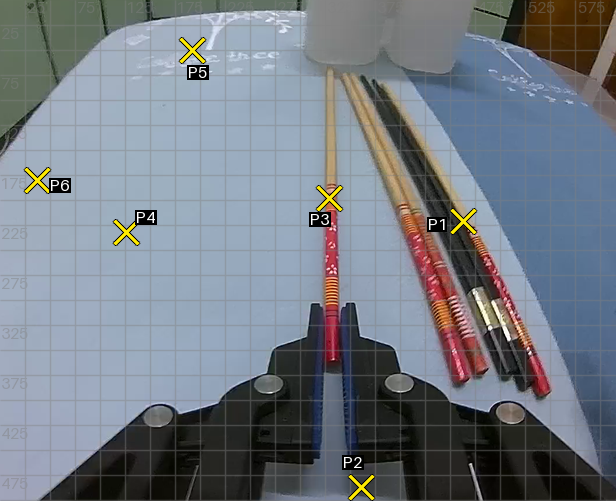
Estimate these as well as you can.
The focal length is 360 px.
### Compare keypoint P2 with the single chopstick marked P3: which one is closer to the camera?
Keypoint P2

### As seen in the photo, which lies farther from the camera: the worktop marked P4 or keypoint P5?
Keypoint P5

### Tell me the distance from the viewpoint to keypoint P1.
16.7 cm

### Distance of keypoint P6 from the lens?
17.6 cm

